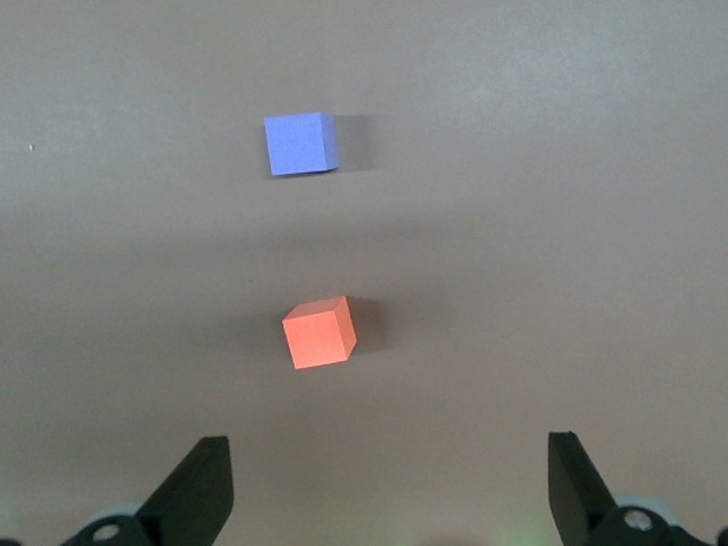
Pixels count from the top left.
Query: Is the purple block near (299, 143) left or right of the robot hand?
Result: left
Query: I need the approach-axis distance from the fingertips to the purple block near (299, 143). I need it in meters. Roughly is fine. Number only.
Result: 0.41
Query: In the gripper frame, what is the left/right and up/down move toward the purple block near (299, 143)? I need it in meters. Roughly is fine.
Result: left by 0.12; up by 0.12
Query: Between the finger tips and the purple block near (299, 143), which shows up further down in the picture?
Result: the finger tips
